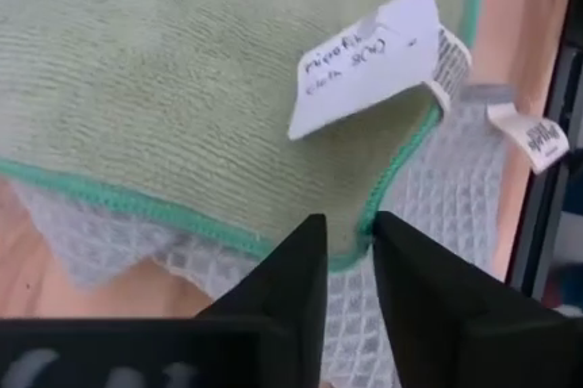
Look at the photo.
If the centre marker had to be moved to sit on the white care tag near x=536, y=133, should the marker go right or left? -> right
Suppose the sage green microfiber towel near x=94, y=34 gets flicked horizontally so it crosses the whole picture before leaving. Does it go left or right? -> right
